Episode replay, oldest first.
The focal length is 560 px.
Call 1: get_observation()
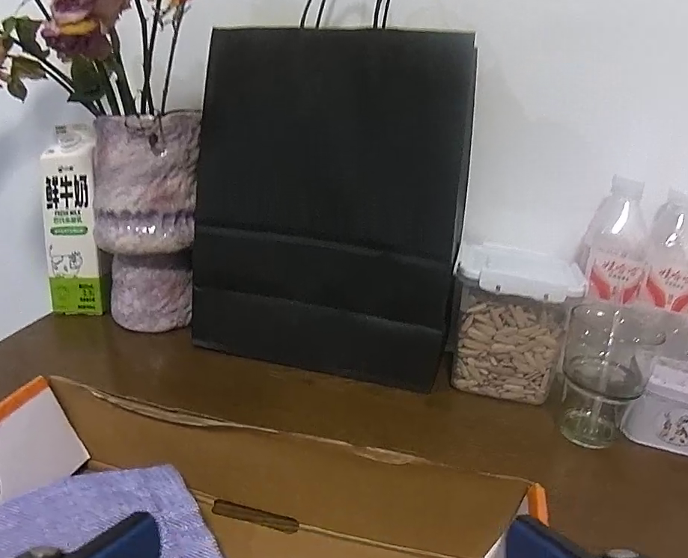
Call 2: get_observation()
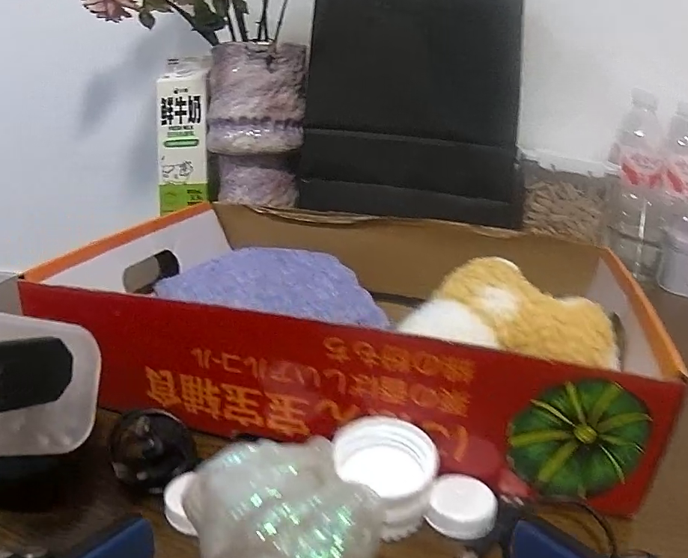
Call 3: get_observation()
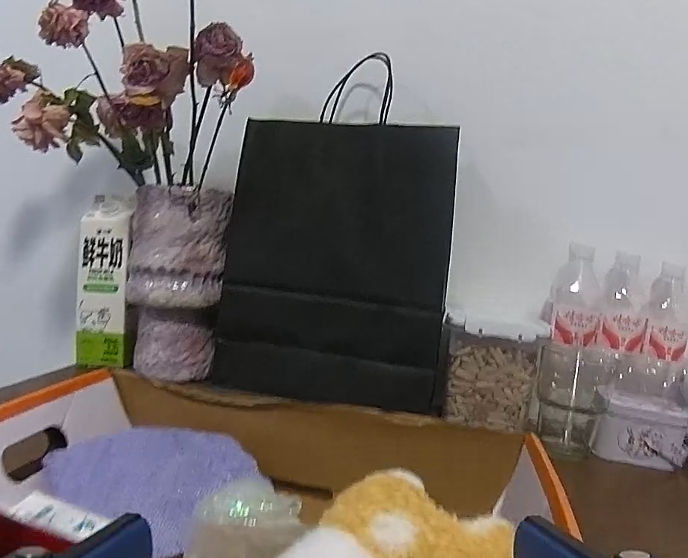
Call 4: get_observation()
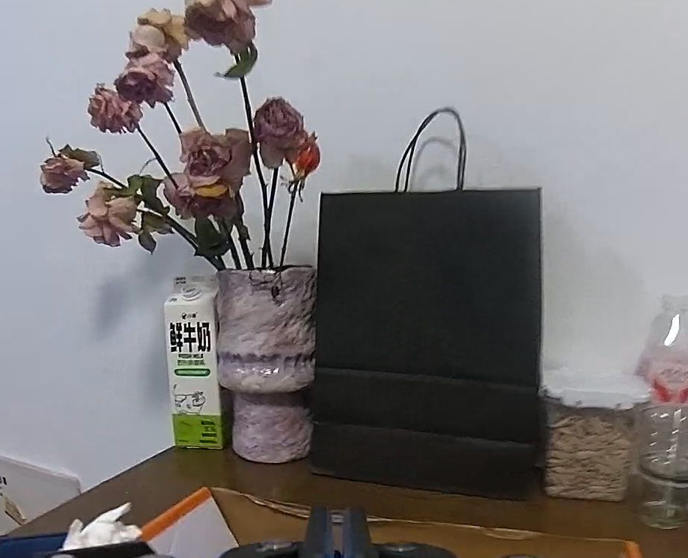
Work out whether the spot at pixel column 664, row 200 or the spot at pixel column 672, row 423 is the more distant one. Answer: The spot at pixel column 664, row 200
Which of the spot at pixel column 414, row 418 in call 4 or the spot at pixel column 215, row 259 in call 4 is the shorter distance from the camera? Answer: The spot at pixel column 414, row 418 in call 4
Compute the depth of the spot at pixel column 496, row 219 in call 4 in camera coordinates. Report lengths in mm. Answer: 561 millimetres
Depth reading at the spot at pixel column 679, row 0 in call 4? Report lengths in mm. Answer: 562 millimetres
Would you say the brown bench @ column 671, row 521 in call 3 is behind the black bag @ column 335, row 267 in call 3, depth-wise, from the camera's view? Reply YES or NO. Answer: NO
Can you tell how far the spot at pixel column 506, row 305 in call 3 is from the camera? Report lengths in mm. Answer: 691 millimetres
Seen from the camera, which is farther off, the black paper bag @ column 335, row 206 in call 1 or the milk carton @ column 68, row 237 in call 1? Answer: The milk carton
